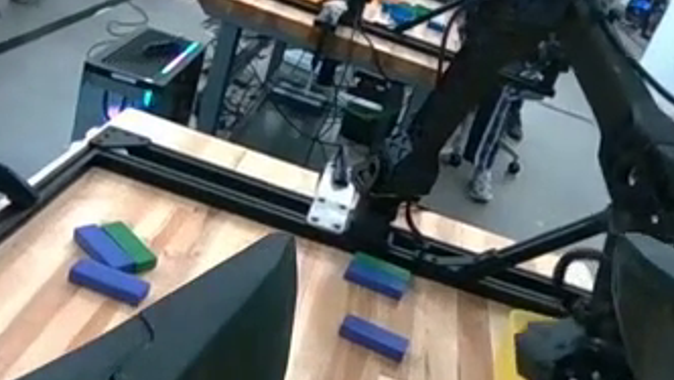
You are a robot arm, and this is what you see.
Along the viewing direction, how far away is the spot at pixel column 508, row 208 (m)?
The spot at pixel column 508, row 208 sits about 3.014 m away.
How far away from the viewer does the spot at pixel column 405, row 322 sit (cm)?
The camera is 77.8 cm from the spot at pixel column 405, row 322.
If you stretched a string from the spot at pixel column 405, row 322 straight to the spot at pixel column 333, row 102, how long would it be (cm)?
Estimated: 227.3 cm.
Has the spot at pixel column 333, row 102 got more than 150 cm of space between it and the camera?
yes
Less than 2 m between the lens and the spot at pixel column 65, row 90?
no
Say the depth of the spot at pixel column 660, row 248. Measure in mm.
Close to 95 mm.
